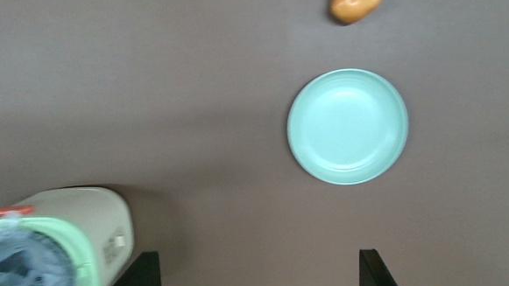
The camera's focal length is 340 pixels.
I'm about to grab the plate. How wide is it in inches? Roughly is fine. 8in
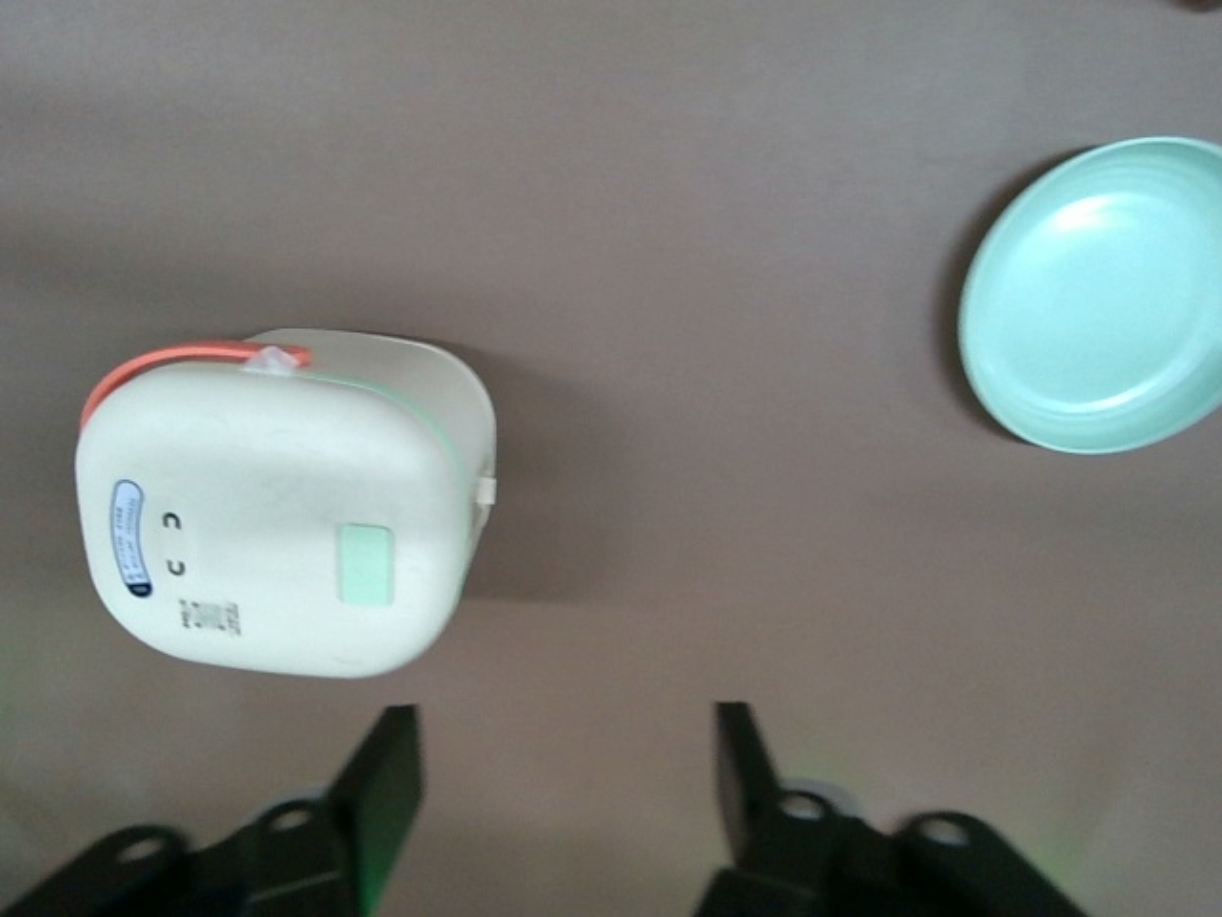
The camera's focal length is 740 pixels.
I'm about to grab the pale green button. How wide is it in inches? Roughly is fine. 1in
